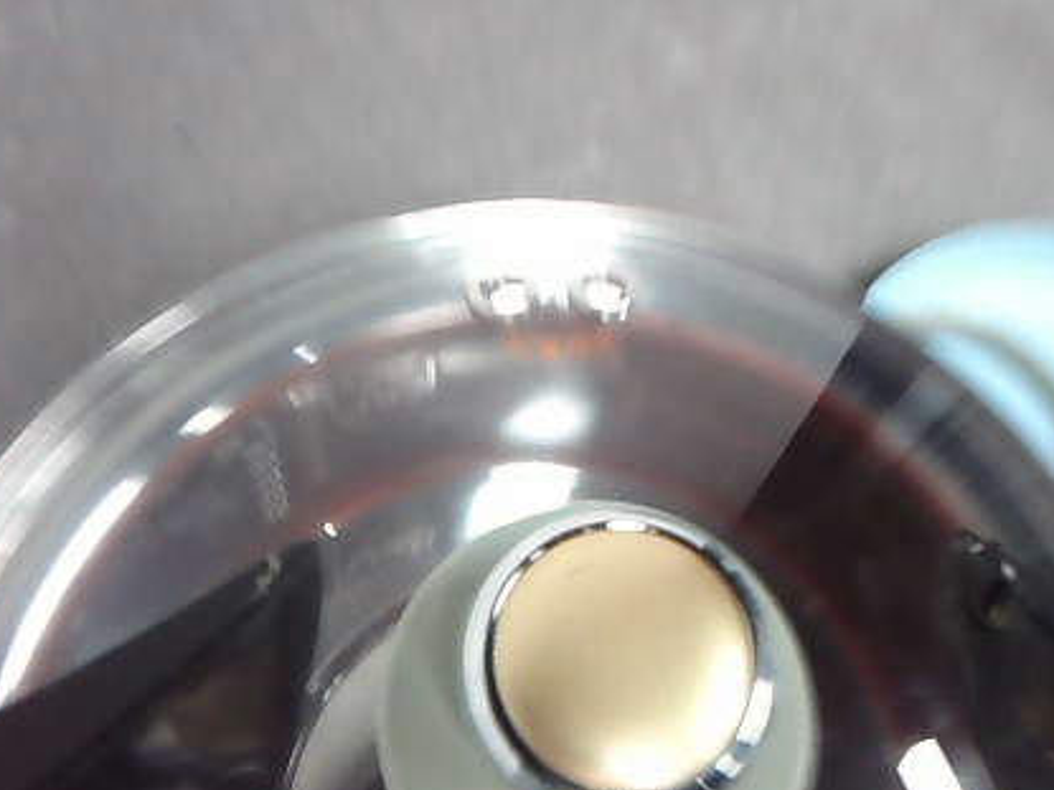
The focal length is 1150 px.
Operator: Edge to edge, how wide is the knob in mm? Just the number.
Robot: 39
